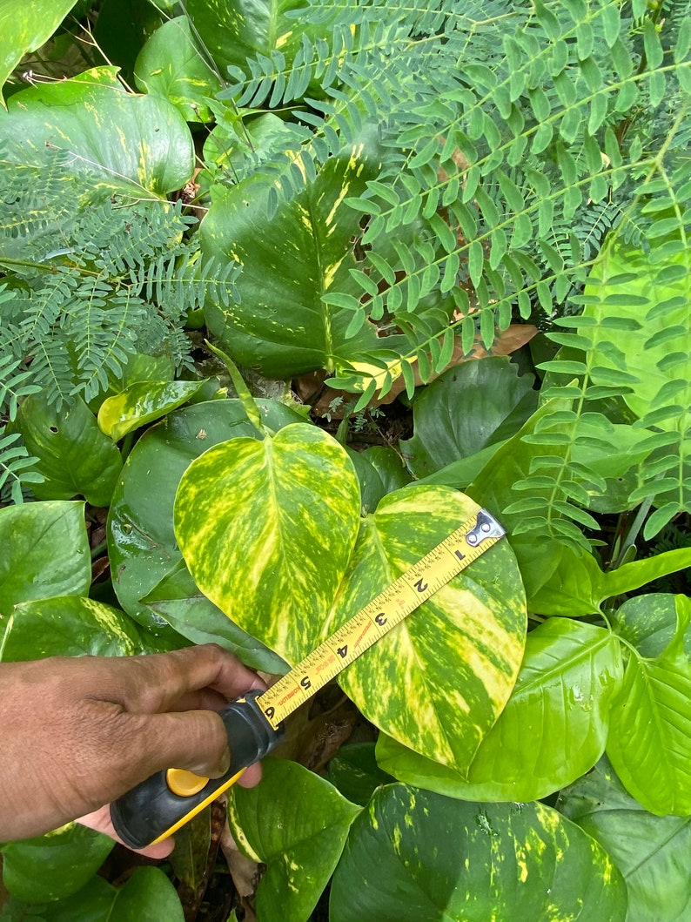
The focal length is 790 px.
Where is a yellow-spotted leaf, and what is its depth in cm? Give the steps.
Location: (436, 638)
Opposite edges: (419, 488), (450, 765)
Apparent size = sqrt((450 - 419)^2 + (765 - 488)^2) = 279 px
True size ≈ 13.9 cm
Distance from the camera = focal length * true size / apparent size = 790 * 13.9 / 279 = 39.4 cm
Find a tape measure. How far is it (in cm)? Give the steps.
Location: (296, 689)
Opposite edges: (122, 838), (495, 520)
Apparent size = sqrt((495 - 122)^2 + (838 - 520)^2) = 490 px
True size ≈ 25.1 cm
Distance from the camera = focal length * true size / apparent size = 790 * 25.1 / 490 = 40.5 cm
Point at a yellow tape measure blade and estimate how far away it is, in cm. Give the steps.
Location: (380, 615)
Opposite edges: (264, 714), (495, 518)
Apparent size = sqrt((495 - 264)^2 + (714 - 518)^2) = 303 px
True size ≈ 15.5 cm
Distance from the camera = focal length * true size / apparent size = 790 * 15.5 / 303 = 40.4 cm
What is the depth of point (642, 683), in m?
0.398
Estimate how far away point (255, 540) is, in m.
0.413
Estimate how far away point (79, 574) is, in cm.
47.5
